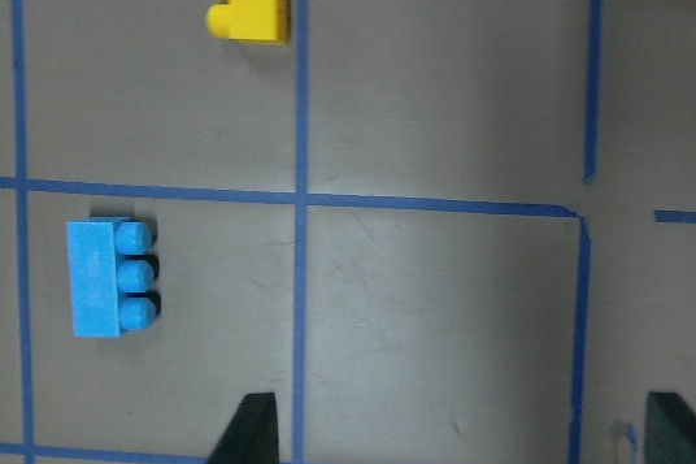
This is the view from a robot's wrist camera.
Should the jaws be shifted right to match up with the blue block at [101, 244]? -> No.
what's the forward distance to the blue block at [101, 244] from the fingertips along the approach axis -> 32.3 cm.
